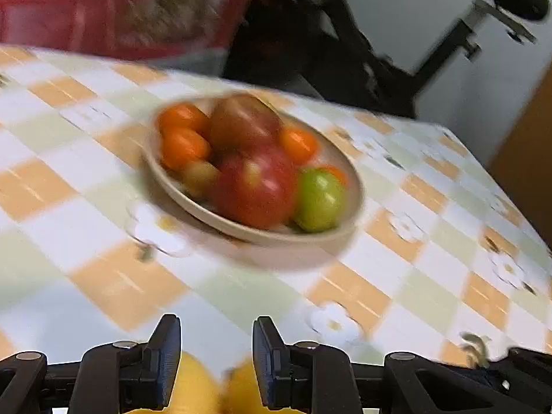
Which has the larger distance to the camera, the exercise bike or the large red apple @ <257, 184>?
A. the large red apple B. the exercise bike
B
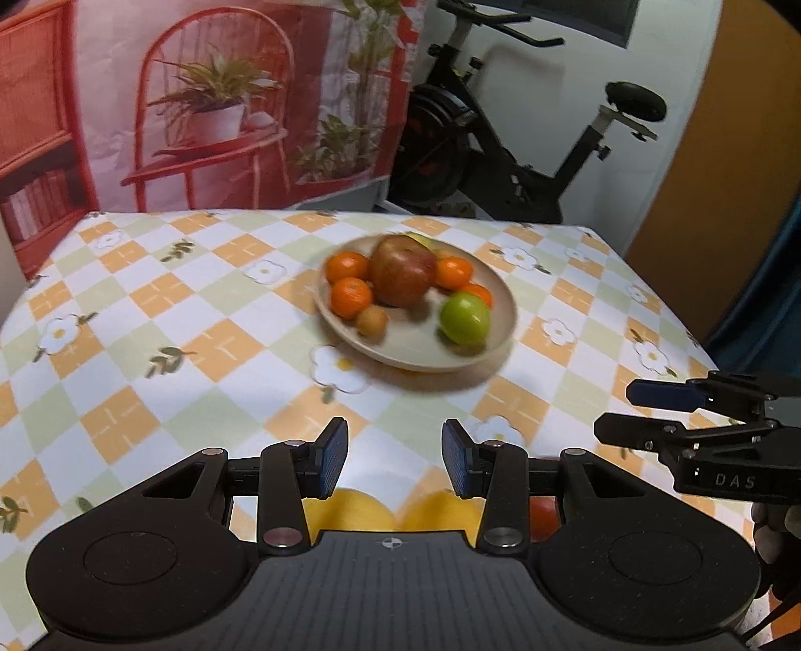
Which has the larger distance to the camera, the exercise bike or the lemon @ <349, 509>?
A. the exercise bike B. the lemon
A
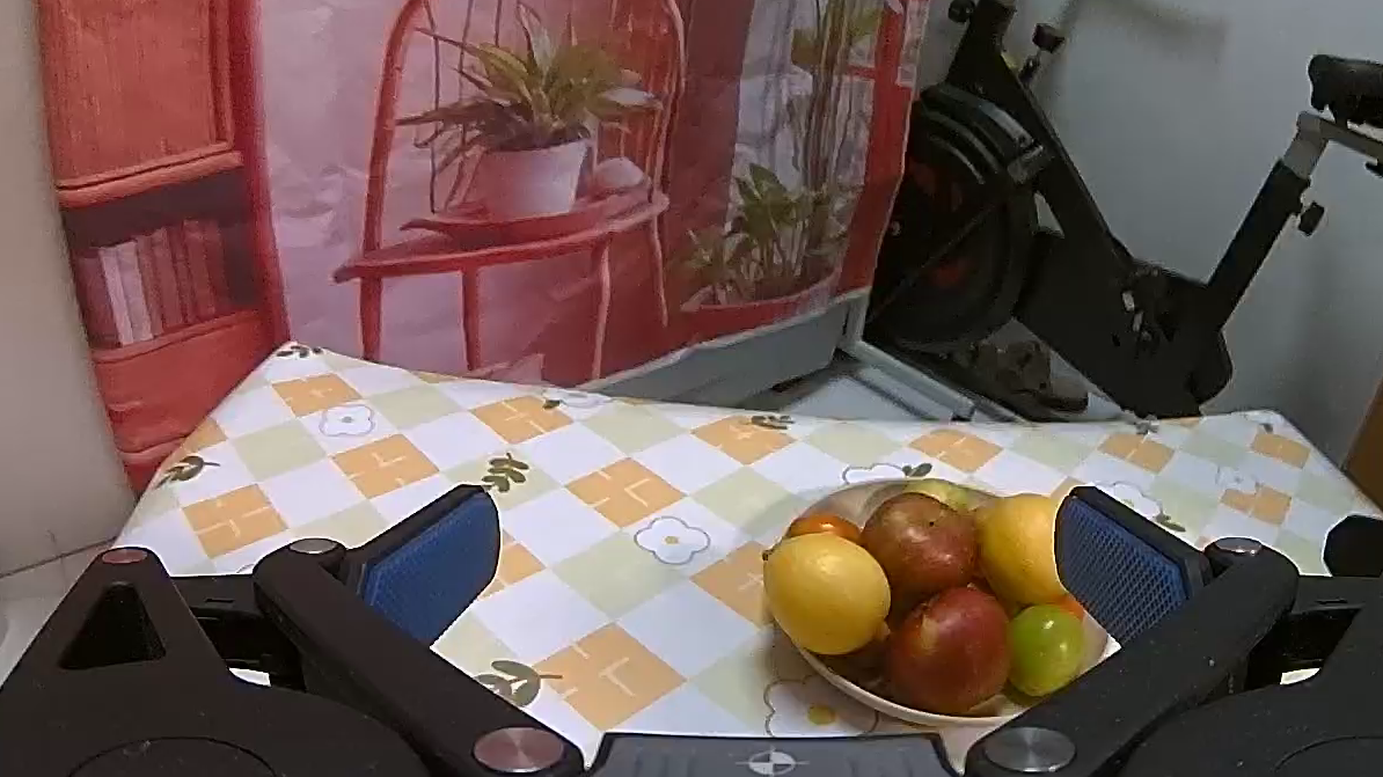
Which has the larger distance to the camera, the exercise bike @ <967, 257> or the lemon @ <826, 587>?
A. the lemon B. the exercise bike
B
